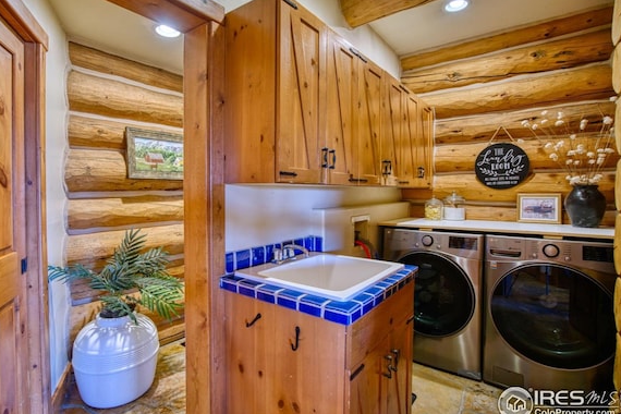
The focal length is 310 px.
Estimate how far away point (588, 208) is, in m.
2.15
